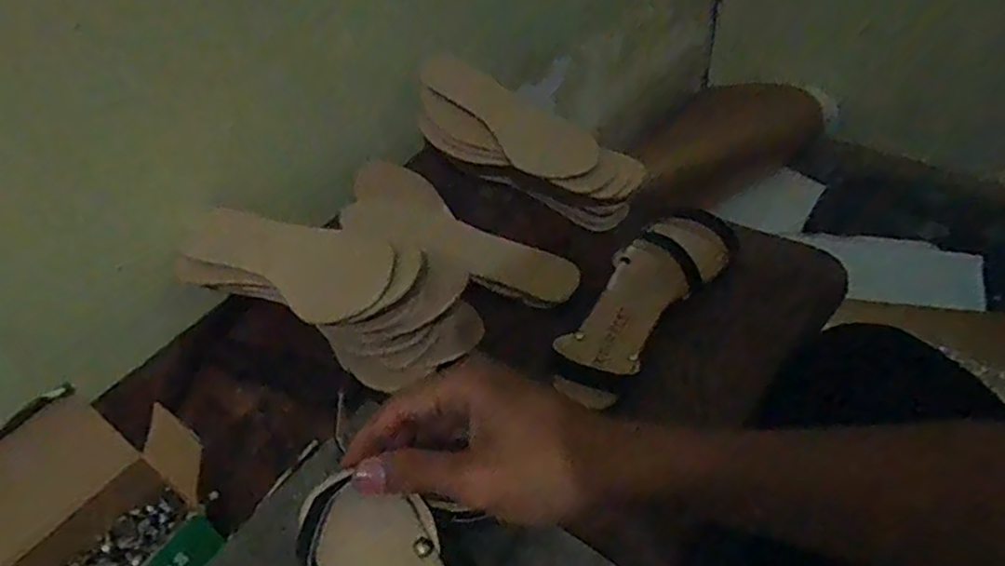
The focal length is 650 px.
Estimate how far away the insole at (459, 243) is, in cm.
60.2
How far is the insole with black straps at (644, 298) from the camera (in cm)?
50.7
